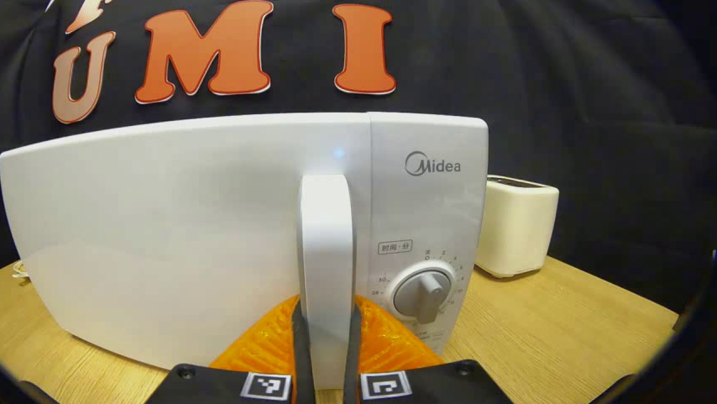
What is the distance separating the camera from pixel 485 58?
65.7cm

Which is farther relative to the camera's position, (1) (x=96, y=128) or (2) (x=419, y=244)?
(1) (x=96, y=128)

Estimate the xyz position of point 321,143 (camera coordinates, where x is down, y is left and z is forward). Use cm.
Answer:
(-3.1, 1.7, 12.1)

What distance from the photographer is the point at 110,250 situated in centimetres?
11.4

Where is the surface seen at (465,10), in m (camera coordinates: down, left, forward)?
(-0.669, -0.377, 0.597)

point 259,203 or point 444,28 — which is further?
point 444,28

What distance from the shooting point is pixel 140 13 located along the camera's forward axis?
38.3 cm

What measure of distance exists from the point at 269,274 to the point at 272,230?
0.029m

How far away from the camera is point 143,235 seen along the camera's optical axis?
0.382ft

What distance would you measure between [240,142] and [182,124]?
0.035m

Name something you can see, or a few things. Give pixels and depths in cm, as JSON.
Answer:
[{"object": "white microwave", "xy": [185, 239], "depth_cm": 12.1}]

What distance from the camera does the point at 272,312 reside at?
4.63 inches

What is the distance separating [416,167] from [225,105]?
59.6 centimetres

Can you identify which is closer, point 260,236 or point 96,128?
point 260,236

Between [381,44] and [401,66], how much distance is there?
8.8 cm

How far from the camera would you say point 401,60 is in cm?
61.5

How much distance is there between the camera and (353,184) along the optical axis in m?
0.128

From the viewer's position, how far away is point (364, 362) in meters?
0.088
